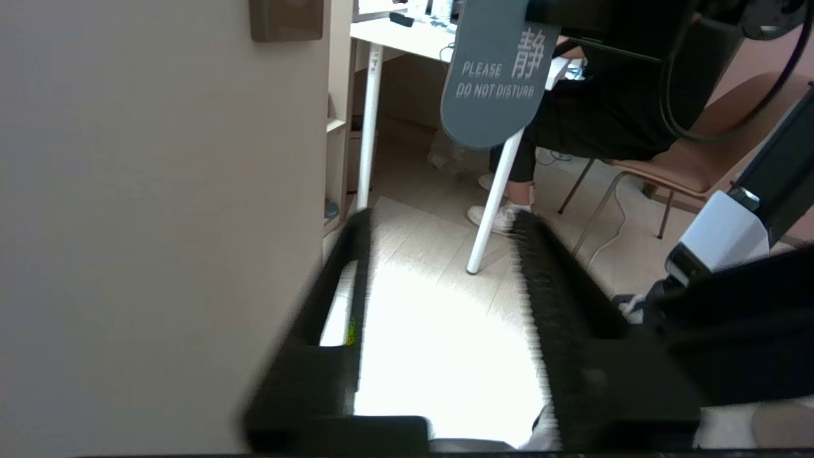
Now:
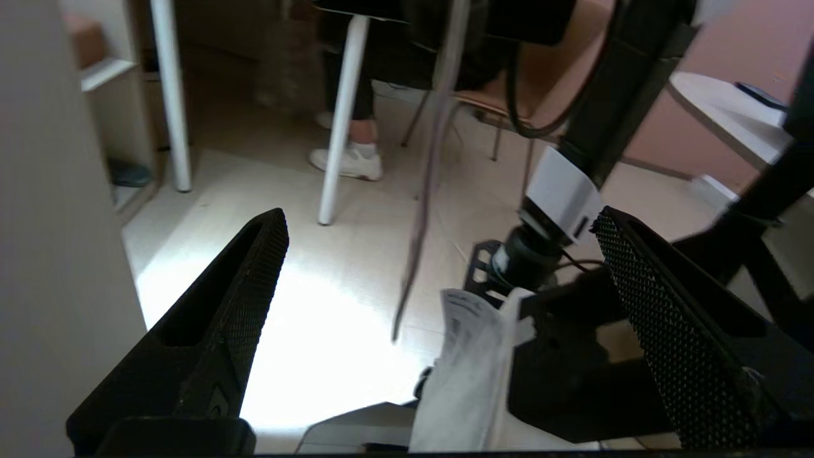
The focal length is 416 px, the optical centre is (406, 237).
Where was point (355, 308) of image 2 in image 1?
[489, 355]
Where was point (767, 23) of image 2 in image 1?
out of view
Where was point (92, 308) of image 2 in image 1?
[297, 282]
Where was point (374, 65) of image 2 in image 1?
[540, 133]
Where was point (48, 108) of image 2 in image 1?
[312, 133]
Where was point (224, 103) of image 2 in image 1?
[402, 161]
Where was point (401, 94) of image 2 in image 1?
[563, 165]
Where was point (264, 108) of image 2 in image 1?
[434, 168]
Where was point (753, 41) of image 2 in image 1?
out of view
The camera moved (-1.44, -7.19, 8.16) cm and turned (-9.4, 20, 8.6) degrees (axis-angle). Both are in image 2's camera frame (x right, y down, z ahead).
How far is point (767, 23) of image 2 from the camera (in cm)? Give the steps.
In image 1: out of view, so can't triangulate
Estimated depth ≈ 187.9 cm
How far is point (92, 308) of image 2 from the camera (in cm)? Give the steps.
In image 1: (297, 282)
Lens distortion: small
Without the rotation = (297, 282) rotated by (9.4, -20, -8.6) degrees = (125, 245)
Disparity in y = 245 - 308 = -63 px
Pixels from centre = 245 - 237 = 8 px
Depth = (focal length × move down - pixels from centre × move ahead) / disparity = (416 × (-7.19) - 8 × 8.16) / (-63) = (-2991.04 - 65.28) / (-63) = -3056.32 / (-63) = 48.5 cm
